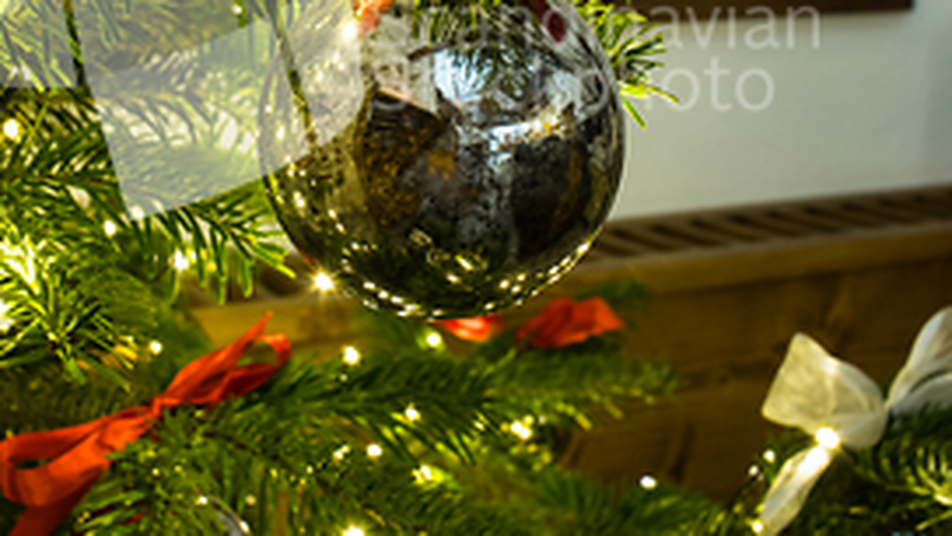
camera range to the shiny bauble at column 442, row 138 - 45.3 cm
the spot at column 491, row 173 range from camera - 45.3 cm
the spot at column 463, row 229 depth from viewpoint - 45.5 cm
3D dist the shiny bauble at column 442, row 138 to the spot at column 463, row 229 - 2.1 cm
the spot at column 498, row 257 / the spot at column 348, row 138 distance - 4.4 cm
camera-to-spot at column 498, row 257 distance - 45.8 cm
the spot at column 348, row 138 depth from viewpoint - 46.0 cm
